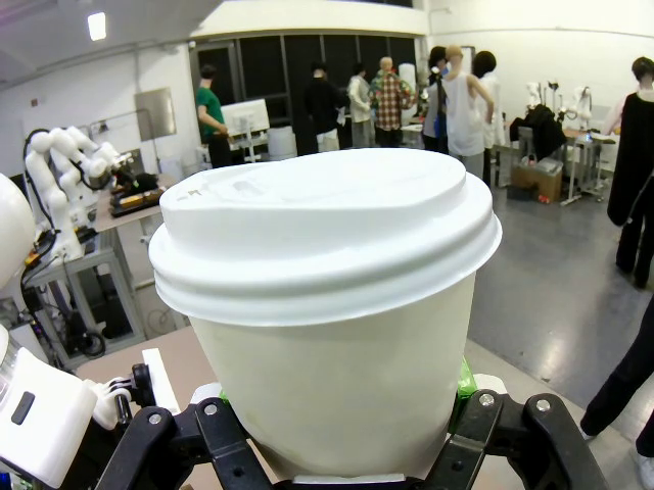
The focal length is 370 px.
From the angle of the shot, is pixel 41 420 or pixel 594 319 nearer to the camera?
pixel 41 420

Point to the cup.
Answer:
[327,307]

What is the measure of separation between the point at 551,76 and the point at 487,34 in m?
1.53

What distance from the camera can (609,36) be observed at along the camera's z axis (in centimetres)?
378.9

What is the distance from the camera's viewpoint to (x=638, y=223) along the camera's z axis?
2162 mm

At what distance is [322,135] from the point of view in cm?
436.7

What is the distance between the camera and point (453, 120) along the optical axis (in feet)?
8.45

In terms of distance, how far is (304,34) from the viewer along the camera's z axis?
6.01 meters

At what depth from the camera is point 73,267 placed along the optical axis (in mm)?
1711

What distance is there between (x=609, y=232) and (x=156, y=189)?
402.9 centimetres

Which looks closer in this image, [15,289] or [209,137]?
[15,289]

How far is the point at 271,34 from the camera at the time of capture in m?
5.82

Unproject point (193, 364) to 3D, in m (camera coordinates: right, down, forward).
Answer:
(-0.293, 0.246, 0.759)

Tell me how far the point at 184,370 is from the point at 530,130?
4.36 metres

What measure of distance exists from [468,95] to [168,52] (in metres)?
5.08

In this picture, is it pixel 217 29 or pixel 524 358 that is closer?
pixel 524 358

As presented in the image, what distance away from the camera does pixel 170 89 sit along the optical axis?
540.8 cm

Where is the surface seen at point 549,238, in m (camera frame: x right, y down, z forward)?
(2.078, -0.140, 3.053)
